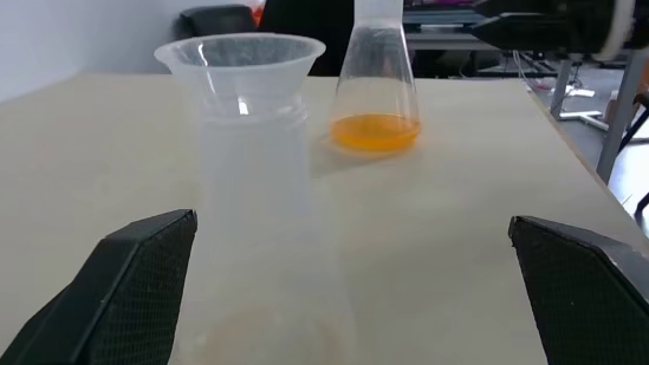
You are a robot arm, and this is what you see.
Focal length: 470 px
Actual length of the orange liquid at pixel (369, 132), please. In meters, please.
~0.086 m.
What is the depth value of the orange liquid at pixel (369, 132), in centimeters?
~44.4 cm.
